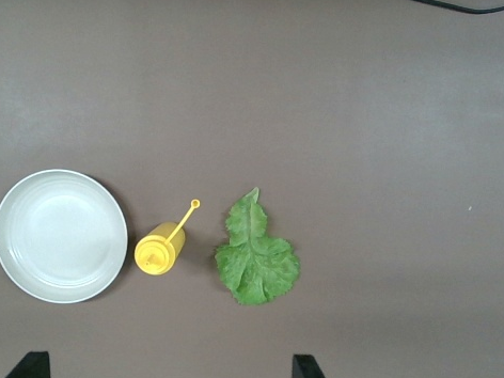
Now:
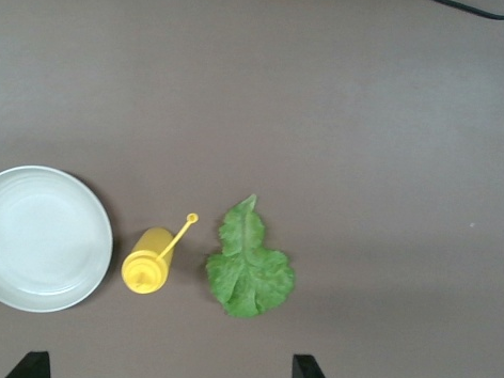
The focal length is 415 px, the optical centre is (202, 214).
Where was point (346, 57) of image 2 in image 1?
[335, 57]
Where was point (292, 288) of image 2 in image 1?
[297, 276]
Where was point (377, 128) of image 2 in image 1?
[369, 121]
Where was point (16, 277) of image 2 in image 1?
[42, 272]
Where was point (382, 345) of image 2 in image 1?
[389, 329]
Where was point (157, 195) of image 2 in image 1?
[167, 192]
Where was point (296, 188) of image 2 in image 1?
[296, 180]
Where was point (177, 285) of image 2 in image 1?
[189, 274]
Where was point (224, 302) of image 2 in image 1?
[233, 290]
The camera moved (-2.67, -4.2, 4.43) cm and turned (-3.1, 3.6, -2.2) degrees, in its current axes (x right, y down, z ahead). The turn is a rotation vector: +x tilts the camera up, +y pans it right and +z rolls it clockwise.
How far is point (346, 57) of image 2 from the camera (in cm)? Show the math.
In image 1: (335, 57)
Lens distortion: small
Without the rotation = (335, 57) rotated by (3.1, -3.6, 2.2) degrees = (316, 39)
Shift in x = 316 - 346 = -30 px
Pixels from centre = 316 - 202 = 114 px
Depth = (focal length × move right - pixels from centre × move ahead) / shift = (415 × (-2.67) - 114 × 4.43) / (-30) = (-1108.05 - 505.02) / (-30) = -1613.07 / (-30) = 53.8 cm
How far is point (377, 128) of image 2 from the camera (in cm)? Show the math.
In image 1: (369, 121)
Lens distortion: small
Without the rotation = (369, 121) rotated by (3.1, -3.6, 2.2) degrees = (345, 106)
Shift in x = 345 - 377 = -32 px
Pixels from centre = 345 - 202 = 143 px
Depth = (focal length × move right - pixels from centre × move ahead) / shift = (415 × (-2.67) - 143 × 4.43) / (-32) = (-1108.05 - 633.49) / (-32) = -1741.54 / (-32) = 54.4 cm
